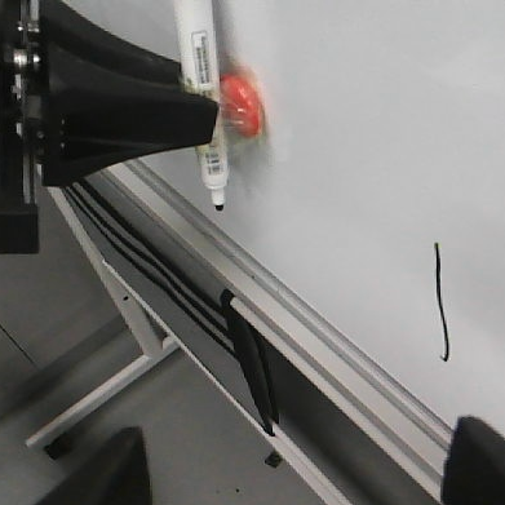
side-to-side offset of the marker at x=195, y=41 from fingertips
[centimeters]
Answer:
Probably 4.1 centimeters left.
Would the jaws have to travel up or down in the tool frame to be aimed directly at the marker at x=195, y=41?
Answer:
It's up in the gripper's frame.
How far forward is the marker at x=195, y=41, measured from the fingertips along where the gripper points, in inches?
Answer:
6.9 inches along the approach axis.
